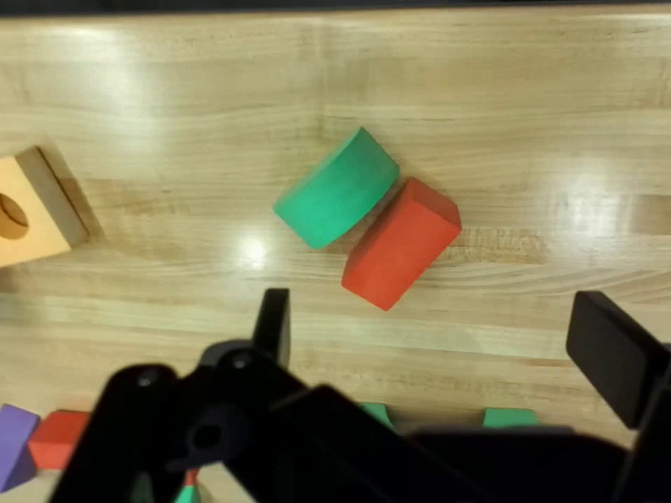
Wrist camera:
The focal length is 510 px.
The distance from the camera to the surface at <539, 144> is 308 millimeters.
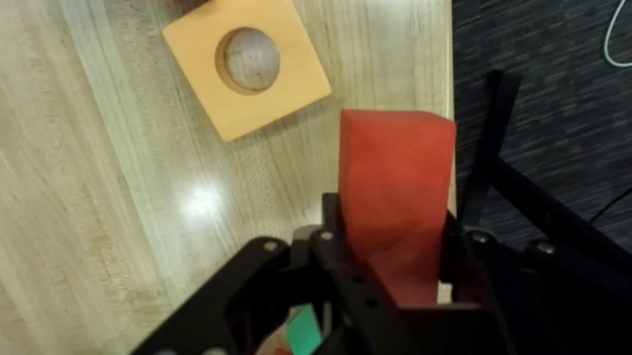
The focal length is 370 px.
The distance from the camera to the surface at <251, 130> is 230 millimeters.
